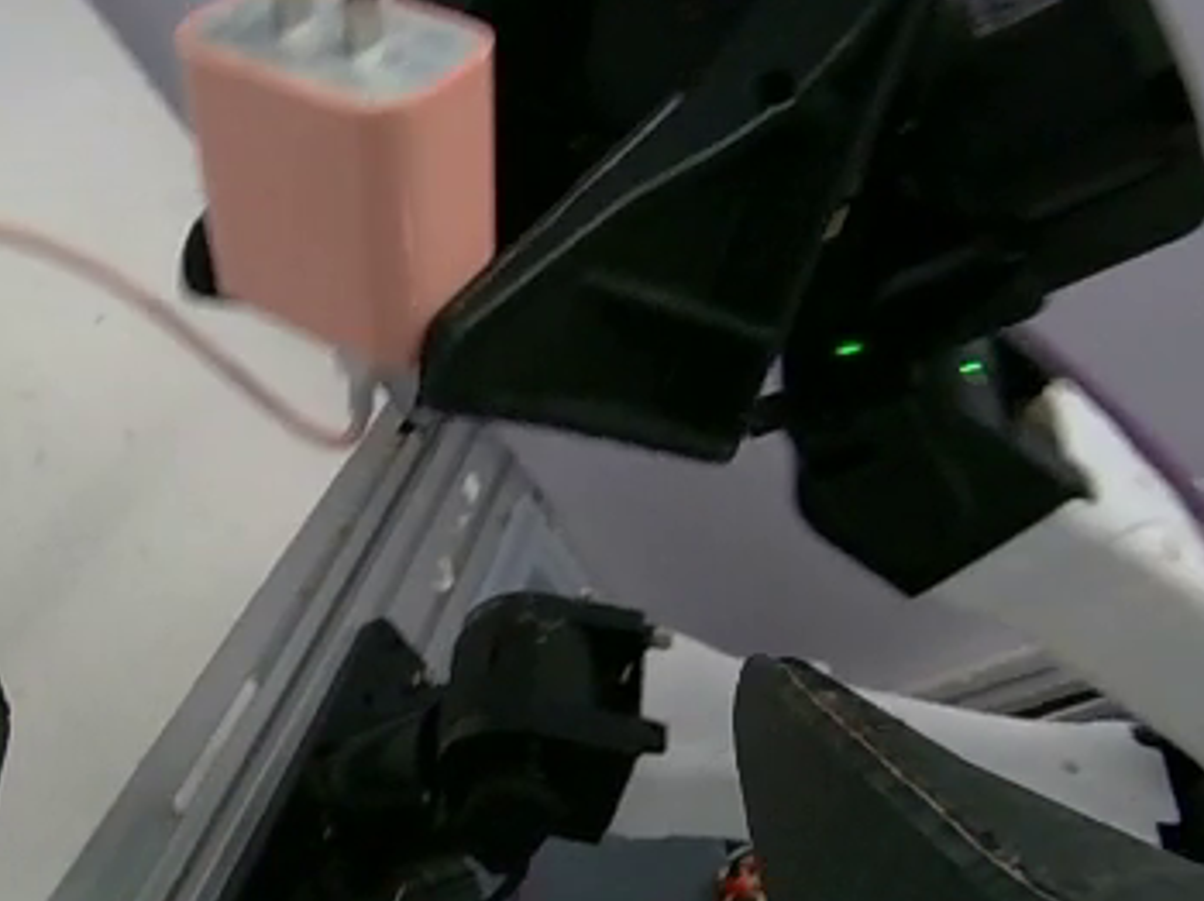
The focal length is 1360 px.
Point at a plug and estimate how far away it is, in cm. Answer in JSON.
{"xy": [342, 98], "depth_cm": 16.9}
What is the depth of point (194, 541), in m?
0.568
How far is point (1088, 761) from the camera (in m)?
0.481
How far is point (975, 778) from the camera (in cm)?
10.4
